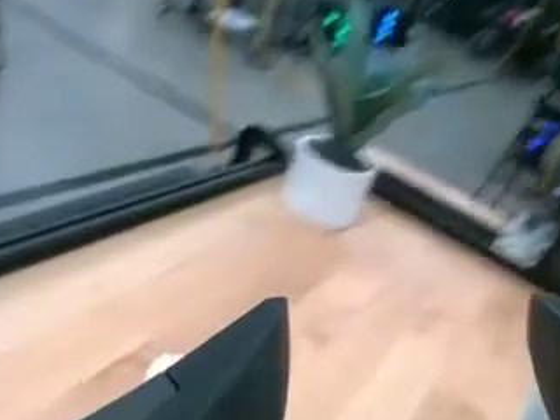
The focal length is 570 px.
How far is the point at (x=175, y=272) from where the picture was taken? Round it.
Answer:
Looks like 0.51 m.
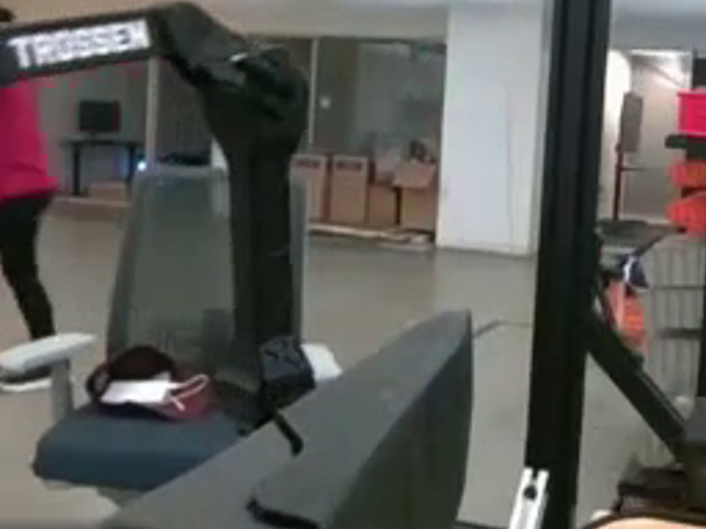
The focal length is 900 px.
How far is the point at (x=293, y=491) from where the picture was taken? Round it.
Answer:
Looks like 0.07 m.
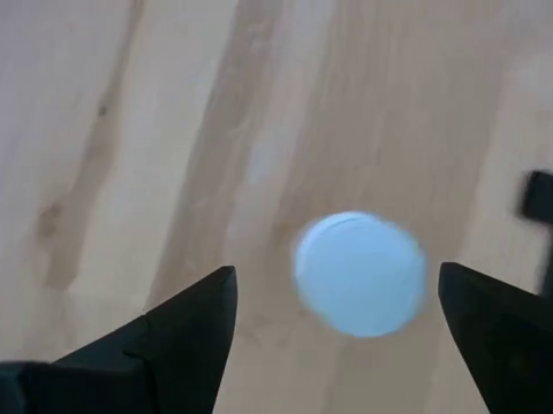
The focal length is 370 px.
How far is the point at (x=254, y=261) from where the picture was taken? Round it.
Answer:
Looks like 0.18 m.
